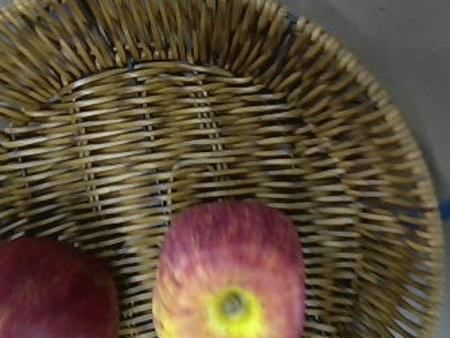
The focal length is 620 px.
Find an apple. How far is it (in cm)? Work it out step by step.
Position in the image: (229, 294)
Edge pixels: (155, 286), (305, 286)
Span in pixels = 305 - 155 = 150 px
Physical span ~ 5.9 cm
Depth = focal length * physical span / span in pixels = 620 * 5.9 / 150 = 24.4 cm
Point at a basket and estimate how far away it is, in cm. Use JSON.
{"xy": [117, 98], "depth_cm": 28.9}
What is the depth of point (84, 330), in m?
0.260
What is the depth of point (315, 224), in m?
0.304
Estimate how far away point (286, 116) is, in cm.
28.9
